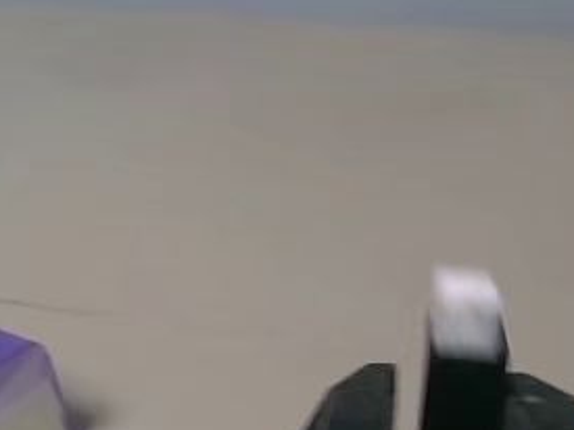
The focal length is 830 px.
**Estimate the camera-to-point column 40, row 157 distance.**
It's roughly 69.5 centimeters from the lens.

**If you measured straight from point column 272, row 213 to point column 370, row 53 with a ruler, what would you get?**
My estimate is 36.6 centimeters.

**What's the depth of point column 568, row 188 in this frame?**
Depth: 60.7 centimeters.

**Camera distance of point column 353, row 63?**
About 87.4 centimeters from the camera.

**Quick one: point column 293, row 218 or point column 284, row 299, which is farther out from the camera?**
Point column 293, row 218, I'd say.

